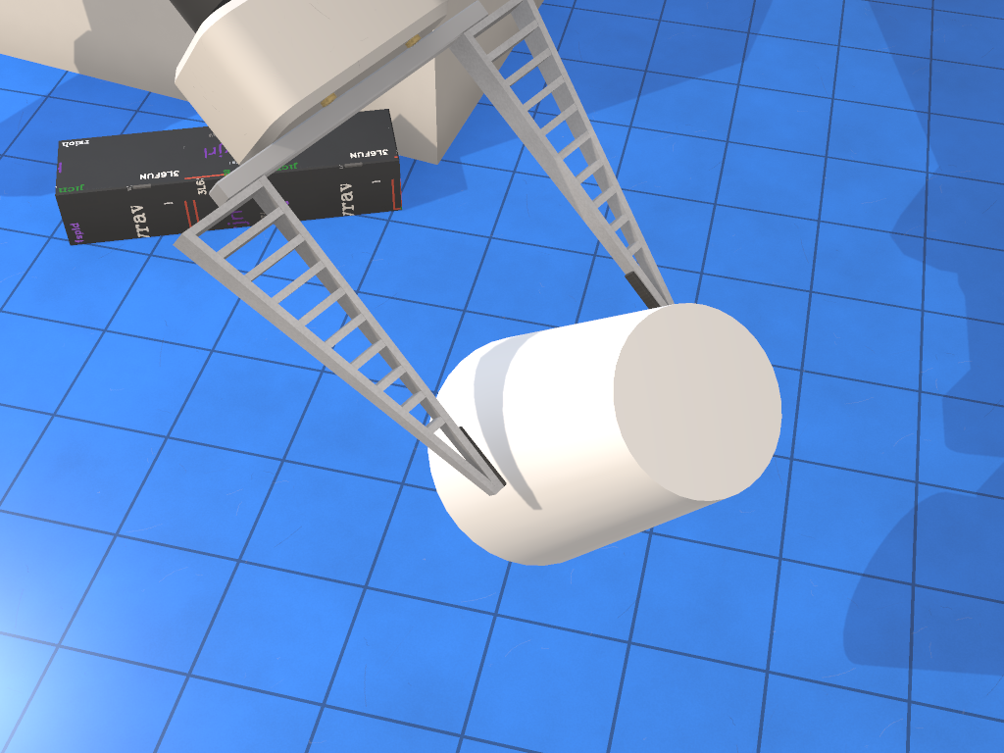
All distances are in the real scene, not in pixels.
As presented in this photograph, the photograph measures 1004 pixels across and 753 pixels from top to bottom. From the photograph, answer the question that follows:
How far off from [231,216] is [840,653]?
40.0 centimetres

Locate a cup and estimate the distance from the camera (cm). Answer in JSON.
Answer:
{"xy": [607, 428], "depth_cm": 36.3}

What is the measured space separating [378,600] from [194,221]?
0.267 metres

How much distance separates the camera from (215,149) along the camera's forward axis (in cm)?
74.1

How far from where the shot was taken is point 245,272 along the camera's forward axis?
730 millimetres

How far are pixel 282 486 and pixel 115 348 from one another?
0.427ft

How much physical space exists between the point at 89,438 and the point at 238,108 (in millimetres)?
321

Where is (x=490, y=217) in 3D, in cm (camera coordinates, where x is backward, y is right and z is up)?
(-76.3, -0.6, 9.1)

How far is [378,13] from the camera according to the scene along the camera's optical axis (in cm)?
38.1

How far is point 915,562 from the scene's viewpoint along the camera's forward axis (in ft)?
1.999

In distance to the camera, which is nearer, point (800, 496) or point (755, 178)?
point (800, 496)

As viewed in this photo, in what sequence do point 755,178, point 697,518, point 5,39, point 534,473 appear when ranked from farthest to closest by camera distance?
point 5,39 → point 755,178 → point 697,518 → point 534,473

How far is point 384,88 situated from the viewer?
399mm

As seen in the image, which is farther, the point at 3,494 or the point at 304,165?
the point at 304,165

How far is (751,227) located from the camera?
0.760m

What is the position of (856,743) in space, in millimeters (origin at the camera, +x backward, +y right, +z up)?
(-549, 145, -150)

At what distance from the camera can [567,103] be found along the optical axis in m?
0.431

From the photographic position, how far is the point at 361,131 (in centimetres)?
75.4
